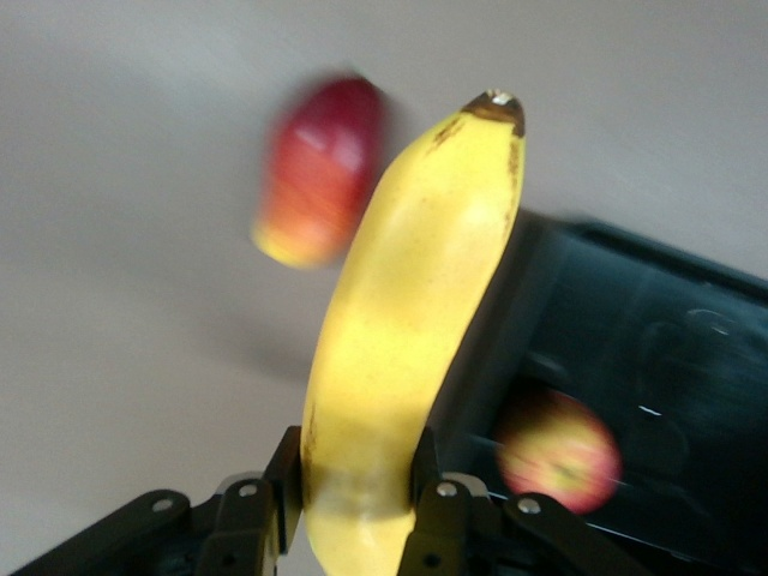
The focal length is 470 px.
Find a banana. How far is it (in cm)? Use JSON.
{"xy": [408, 301], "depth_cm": 12.0}
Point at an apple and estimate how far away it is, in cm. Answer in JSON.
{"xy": [558, 450], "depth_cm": 28.9}
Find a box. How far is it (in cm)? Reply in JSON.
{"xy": [684, 301], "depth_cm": 32.7}
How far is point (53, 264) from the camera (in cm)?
34.4
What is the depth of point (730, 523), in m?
0.378
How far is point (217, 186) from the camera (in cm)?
32.1
